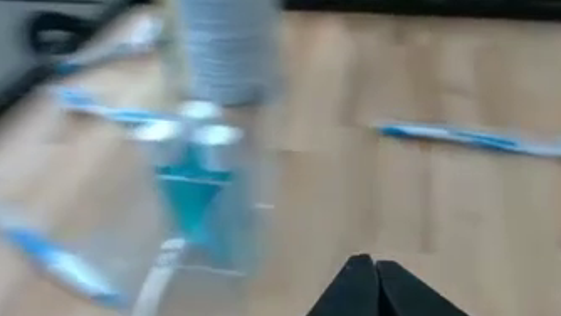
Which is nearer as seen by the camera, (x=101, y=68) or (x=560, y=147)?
(x=560, y=147)

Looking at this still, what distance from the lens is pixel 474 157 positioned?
0.43m

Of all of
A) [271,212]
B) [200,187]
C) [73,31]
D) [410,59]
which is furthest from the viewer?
[73,31]

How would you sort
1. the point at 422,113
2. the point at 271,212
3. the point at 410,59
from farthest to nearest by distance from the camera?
1. the point at 410,59
2. the point at 422,113
3. the point at 271,212

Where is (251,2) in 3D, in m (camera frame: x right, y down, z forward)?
(-0.025, -0.137, 0.492)

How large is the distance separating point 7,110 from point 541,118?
501 millimetres

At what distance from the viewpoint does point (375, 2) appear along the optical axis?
0.69m

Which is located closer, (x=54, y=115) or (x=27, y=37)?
(x=54, y=115)

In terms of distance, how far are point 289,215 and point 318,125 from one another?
0.12m

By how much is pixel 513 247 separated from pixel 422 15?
0.40 metres

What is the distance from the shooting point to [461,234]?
36.5 cm

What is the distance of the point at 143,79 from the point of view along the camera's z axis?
1.895ft

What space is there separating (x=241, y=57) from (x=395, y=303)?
17.65 inches

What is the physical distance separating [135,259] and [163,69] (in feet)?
0.91

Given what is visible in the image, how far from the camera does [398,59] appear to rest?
582mm

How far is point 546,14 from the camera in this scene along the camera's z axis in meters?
0.65

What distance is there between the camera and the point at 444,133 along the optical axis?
46.0 cm

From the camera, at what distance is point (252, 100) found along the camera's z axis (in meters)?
0.53

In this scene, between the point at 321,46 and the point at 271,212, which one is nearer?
the point at 271,212

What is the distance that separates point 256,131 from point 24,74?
0.865 ft

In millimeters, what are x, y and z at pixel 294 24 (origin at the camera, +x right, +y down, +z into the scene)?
(19, -162, 674)

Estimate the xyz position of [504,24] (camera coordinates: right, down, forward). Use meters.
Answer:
(0.268, -0.159, 0.638)

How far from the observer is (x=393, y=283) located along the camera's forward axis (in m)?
0.09
